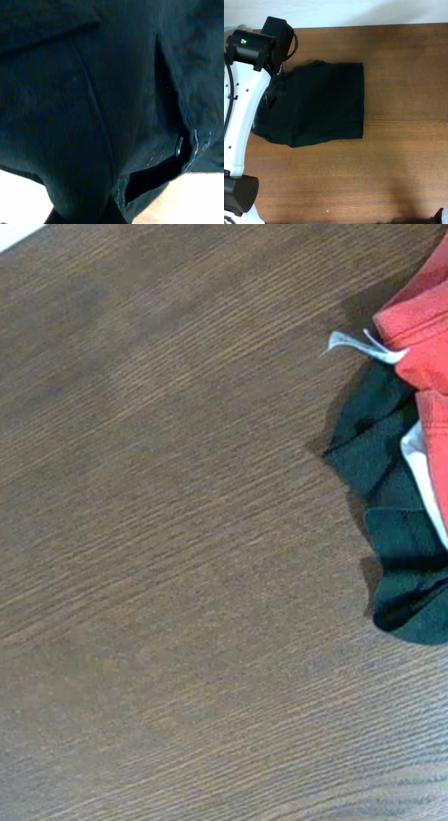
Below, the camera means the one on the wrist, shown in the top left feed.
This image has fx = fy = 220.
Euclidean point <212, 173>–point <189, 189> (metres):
0.042
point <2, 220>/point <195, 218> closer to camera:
point <195, 218>
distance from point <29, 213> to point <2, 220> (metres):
0.079
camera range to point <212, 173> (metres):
0.329
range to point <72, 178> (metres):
0.076
